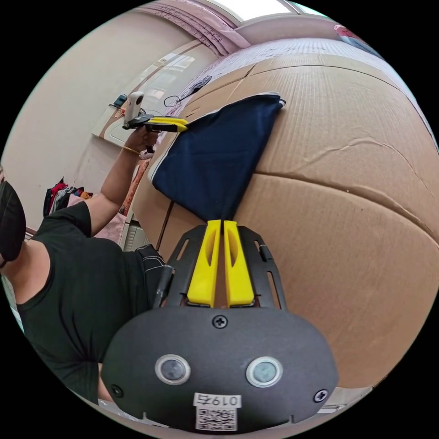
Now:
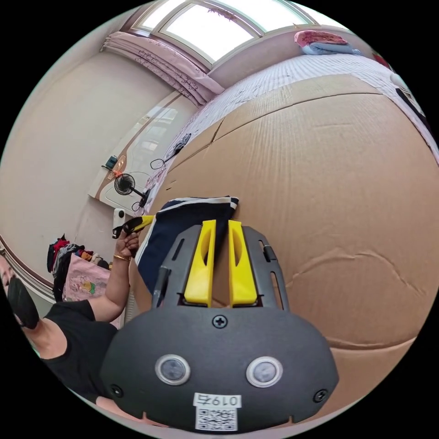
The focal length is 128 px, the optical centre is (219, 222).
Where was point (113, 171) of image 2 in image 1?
[122, 109]
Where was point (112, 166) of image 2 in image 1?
[121, 104]
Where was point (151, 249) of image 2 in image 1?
[176, 155]
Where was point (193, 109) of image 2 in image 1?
[213, 58]
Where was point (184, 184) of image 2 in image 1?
[213, 106]
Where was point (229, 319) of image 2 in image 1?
on the gripper
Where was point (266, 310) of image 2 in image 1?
on the gripper
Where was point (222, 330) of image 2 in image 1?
on the gripper
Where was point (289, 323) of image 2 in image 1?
on the gripper
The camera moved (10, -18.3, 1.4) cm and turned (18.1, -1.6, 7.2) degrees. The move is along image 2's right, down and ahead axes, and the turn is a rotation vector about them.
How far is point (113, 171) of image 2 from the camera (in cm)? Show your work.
Match in image 1: (122, 109)
Lens distortion: too large to triangulate
Depth ~ 121.2 cm
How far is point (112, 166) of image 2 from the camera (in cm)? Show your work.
Match in image 1: (121, 104)
Lens distortion: too large to triangulate
Depth ~ 120.4 cm
